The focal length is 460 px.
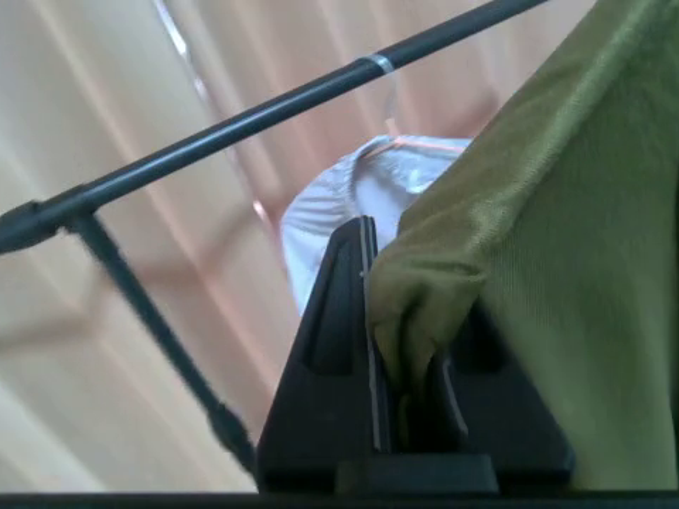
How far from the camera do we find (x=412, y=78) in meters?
0.695

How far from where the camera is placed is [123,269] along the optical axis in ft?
1.386

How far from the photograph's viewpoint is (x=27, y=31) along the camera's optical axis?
508 mm

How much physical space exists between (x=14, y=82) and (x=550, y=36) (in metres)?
0.735

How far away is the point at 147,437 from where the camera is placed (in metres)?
0.738

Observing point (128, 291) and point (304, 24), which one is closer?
point (128, 291)

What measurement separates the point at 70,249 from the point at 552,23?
2.560 ft

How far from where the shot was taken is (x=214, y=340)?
71.8 cm

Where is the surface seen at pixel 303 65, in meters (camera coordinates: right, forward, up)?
(-0.049, 0.619, 0.251)

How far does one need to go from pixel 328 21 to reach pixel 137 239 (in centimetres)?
37.1

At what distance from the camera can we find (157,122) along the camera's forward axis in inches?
22.68

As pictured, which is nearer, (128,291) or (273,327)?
(128,291)

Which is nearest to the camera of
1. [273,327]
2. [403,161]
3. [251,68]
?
[403,161]

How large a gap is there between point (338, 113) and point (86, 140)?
1.035ft

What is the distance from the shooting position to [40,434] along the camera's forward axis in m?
0.622

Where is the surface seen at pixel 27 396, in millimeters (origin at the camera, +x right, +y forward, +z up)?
(-399, 598, -182)

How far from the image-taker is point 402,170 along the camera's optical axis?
482mm

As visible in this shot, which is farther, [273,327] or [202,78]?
[273,327]

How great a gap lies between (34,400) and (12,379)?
4.1 cm

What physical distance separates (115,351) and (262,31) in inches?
19.49

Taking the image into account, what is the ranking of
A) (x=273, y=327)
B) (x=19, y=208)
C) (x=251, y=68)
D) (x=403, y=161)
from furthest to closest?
1. (x=273, y=327)
2. (x=251, y=68)
3. (x=403, y=161)
4. (x=19, y=208)

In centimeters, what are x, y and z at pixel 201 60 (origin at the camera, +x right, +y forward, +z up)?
(-16.0, 53.7, 22.4)

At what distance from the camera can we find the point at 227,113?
56.9 centimetres
